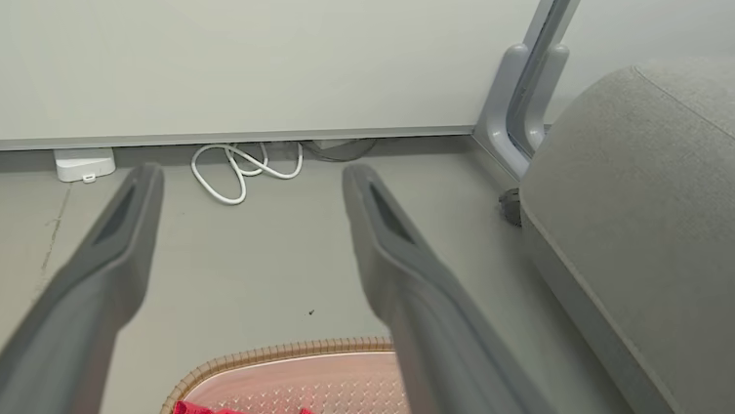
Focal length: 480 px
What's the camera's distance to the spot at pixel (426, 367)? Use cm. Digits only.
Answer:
7.1
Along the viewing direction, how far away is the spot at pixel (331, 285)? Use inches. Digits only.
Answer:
26.7
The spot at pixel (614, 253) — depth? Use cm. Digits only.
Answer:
56.3
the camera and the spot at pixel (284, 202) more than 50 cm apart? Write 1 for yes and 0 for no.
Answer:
1
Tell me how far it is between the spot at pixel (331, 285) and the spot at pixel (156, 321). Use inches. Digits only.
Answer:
9.3
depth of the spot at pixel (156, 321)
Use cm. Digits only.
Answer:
57.0
